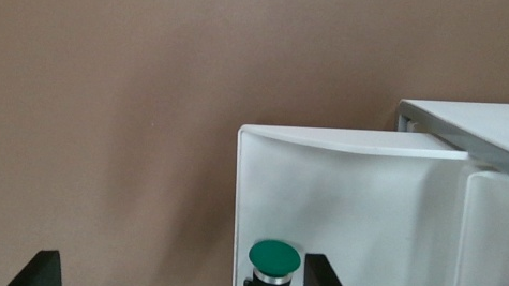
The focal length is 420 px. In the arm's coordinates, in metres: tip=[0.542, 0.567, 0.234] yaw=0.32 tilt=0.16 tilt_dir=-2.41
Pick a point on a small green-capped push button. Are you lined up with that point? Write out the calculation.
Small green-capped push button: pixel (273, 258)
Going straight down, the gripper lands at: (236, 131)
Gap right in the image ≈ 0.036 m
Gap up in the image ≈ -0.076 m
Image right, in the arm's axes = (cos(yaw), sin(yaw)) = (cos(0.32), sin(0.32)) = (0.949, 0.315)
Image up, in the arm's axes = (-sin(yaw), cos(yaw)) = (-0.315, 0.949)
Move = gap right × image right + gap up × image up = 0.036 × (0.949, 0.315) + (-0.076) × (-0.315, 0.949) = (0.058, -0.061) m
Goal = tip + move = (0.542, 0.567) + (0.058, -0.061) = (0.600, 0.506) m
Length of the move = √(0.058² + (-0.061)²) = 0.084 m
Lined up (within 0.02 m)? 0.084 ≥ 0.02, so no
